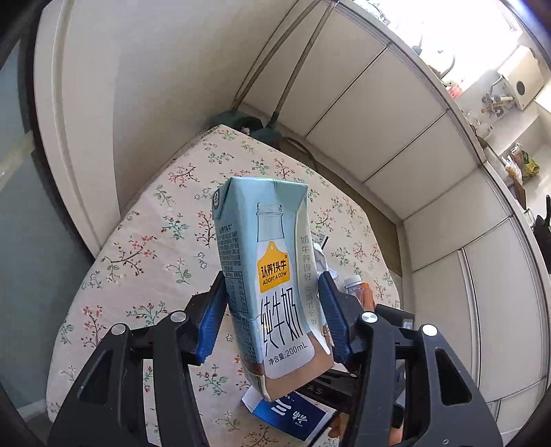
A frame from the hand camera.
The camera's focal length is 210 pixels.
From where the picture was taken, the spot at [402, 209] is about 44.5 inches away.
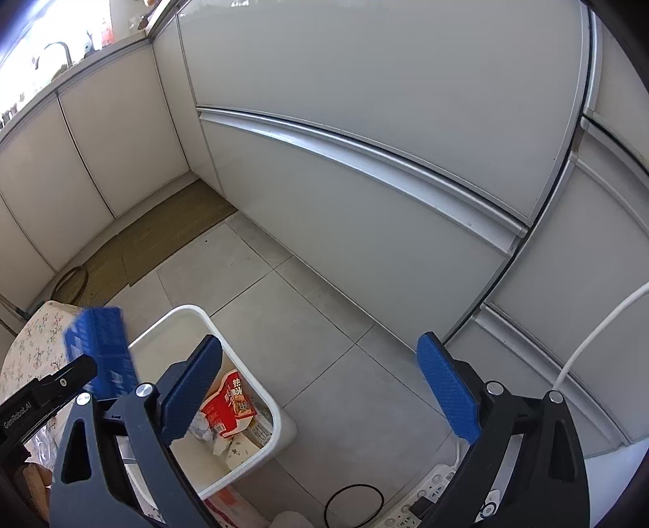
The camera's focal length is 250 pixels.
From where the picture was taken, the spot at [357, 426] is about 16.6 inches away.
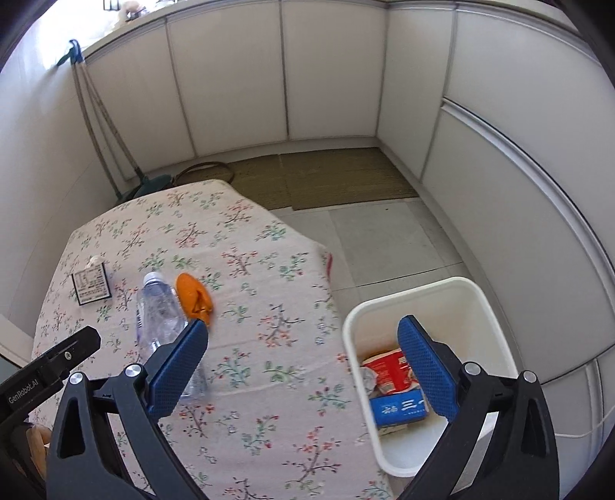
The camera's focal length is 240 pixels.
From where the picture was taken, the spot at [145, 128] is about 27.6 inches away.
